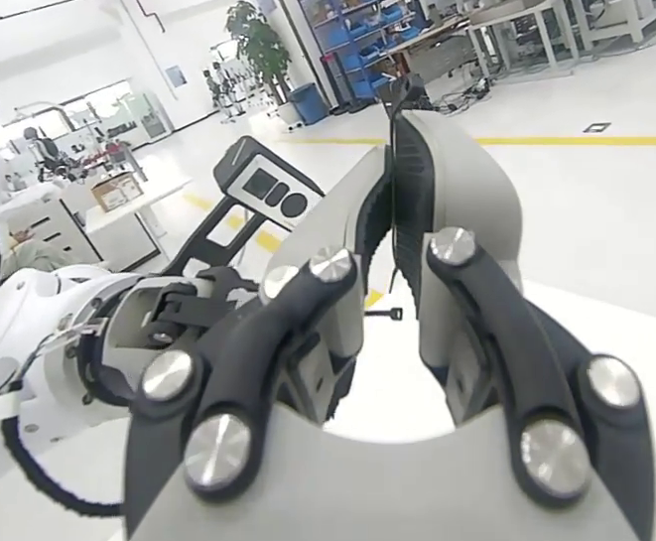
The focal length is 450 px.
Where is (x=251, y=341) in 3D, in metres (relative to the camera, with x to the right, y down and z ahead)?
(-0.012, 0.010, 0.080)

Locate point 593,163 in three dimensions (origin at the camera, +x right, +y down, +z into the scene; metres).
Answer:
(1.355, -0.523, 2.033)

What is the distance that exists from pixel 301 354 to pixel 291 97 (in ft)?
18.933

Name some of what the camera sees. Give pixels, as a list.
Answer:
- zip tie [396, 97]

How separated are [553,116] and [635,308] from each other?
182.5cm

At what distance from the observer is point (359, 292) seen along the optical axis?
0.298ft

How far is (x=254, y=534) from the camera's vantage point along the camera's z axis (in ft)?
0.210

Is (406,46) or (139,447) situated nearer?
(139,447)

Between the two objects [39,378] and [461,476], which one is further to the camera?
[39,378]

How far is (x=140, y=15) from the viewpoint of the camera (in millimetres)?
6568

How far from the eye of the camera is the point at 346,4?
180.00 inches

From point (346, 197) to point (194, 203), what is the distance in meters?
4.818

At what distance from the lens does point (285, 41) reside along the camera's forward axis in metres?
5.104

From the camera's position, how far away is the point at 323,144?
15.195 ft

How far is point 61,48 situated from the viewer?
21.274 ft

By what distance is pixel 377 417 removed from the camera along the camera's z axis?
1.903 ft

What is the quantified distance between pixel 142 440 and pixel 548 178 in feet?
7.909

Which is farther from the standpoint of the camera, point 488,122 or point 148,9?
point 148,9
